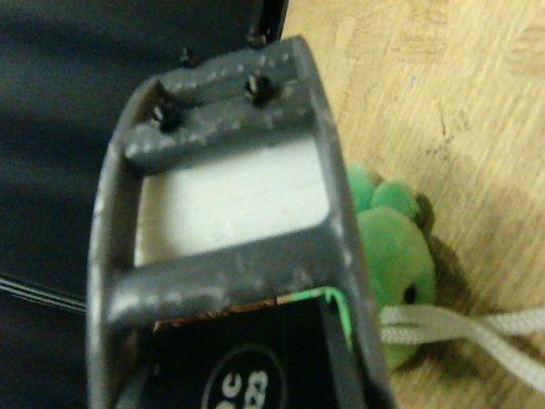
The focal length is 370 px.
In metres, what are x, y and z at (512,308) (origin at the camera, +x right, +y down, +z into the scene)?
(0.043, 0.018, 0.068)

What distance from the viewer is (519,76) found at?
7.2 cm

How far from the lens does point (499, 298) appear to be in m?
0.071

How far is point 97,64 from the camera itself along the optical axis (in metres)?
0.550

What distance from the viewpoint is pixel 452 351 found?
80 millimetres

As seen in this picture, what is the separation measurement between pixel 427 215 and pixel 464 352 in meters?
0.032

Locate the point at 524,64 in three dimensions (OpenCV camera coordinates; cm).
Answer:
(5.1, -2.8, 7.1)

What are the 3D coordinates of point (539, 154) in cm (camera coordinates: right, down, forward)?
(4.8, -0.9, 6.6)

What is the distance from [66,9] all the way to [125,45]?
102mm

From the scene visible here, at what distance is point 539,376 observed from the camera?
0.198 ft

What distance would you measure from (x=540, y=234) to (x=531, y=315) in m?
0.013

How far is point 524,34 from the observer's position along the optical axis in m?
0.072

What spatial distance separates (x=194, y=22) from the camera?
540 millimetres

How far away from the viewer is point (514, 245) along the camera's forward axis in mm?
69

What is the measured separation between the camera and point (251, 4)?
54.3 cm
